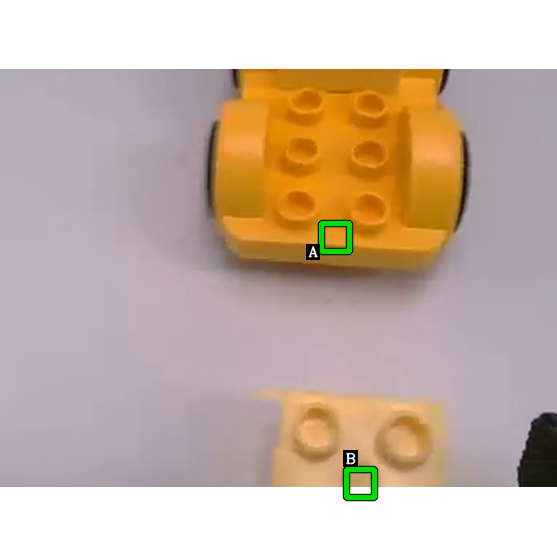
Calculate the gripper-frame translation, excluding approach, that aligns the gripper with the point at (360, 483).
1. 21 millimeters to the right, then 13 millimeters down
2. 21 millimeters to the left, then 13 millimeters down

1

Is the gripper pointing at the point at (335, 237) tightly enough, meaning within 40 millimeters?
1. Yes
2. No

1

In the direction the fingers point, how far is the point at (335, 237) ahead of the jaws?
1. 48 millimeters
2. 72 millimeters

1

